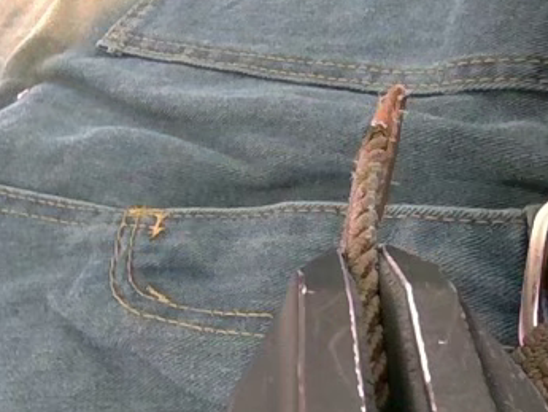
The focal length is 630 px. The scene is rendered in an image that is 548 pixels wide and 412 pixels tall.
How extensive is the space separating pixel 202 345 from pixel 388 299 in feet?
0.354

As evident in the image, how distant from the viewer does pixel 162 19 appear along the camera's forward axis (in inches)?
10.90

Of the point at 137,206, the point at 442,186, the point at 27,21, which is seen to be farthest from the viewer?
the point at 27,21

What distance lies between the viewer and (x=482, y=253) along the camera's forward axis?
0.152m

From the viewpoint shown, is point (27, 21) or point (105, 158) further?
point (27, 21)

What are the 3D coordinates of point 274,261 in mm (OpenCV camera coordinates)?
(0, 16, 180)

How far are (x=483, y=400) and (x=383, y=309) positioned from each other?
2.1 centimetres

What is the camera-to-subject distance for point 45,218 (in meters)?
0.225

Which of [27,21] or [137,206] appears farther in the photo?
[27,21]

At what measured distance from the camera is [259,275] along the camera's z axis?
17.9cm

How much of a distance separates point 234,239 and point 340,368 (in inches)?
5.02

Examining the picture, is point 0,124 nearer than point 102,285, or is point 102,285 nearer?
point 102,285

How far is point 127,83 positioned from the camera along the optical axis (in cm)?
25.2

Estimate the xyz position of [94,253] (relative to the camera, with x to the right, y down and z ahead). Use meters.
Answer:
(-0.060, 0.016, 0.210)

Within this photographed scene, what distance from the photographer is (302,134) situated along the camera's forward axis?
0.669ft

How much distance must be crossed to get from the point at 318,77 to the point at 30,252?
0.118m

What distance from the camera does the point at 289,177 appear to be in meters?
0.196

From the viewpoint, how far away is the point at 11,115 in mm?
260

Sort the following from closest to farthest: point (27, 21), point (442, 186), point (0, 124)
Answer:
point (442, 186) < point (0, 124) < point (27, 21)

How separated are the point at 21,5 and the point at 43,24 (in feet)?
0.147

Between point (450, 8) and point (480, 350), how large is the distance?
0.574 ft

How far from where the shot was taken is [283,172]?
19.7 cm

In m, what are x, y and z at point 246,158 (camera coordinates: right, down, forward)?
(-0.009, -0.016, 0.207)
